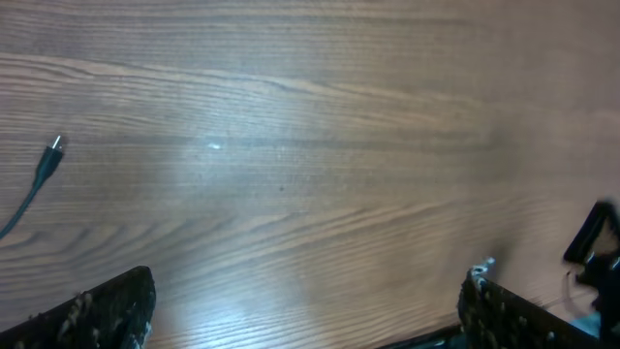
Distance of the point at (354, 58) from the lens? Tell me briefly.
About 41.2 centimeters from the camera.
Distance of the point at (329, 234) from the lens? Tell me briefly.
About 41.1 centimeters from the camera.
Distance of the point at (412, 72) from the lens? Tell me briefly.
About 45.0 centimeters from the camera.
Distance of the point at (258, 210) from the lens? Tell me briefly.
About 37.2 centimeters from the camera.
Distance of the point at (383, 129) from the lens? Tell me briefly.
About 43.5 centimeters from the camera.
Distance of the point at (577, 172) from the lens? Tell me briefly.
About 62.2 centimeters from the camera.
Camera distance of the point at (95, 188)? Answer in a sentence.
It's 30.7 centimeters away.
